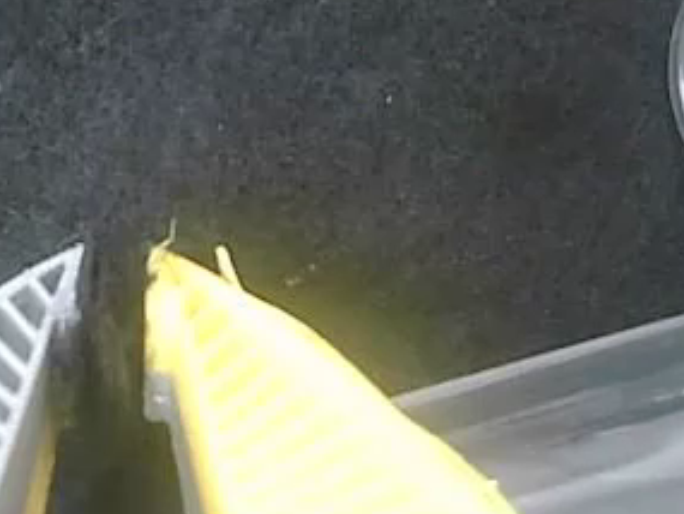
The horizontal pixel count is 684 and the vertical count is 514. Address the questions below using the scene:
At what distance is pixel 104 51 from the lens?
0.437ft

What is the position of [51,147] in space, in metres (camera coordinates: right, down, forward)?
(-0.036, -0.013, 0.132)

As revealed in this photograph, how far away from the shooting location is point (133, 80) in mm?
134

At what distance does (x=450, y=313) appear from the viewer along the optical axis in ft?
0.469

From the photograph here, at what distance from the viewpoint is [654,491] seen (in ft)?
0.484

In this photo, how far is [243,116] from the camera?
0.137m

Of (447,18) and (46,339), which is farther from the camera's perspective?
(447,18)

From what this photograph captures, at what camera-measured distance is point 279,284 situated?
0.455 feet

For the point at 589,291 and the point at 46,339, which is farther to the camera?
the point at 589,291

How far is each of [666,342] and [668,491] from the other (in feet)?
0.060

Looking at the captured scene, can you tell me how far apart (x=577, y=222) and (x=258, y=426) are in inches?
2.47

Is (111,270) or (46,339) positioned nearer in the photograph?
(46,339)

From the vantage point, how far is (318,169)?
0.139 metres

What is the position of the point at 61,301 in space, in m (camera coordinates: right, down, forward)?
(-0.030, 0.005, 0.115)

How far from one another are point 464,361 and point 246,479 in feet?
0.184

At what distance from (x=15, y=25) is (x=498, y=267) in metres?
0.069

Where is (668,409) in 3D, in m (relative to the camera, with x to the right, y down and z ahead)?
(0.041, 0.019, 0.148)

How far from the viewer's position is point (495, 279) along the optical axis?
144 millimetres

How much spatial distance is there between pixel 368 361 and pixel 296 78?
0.121ft

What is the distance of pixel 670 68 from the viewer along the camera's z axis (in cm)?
14.7
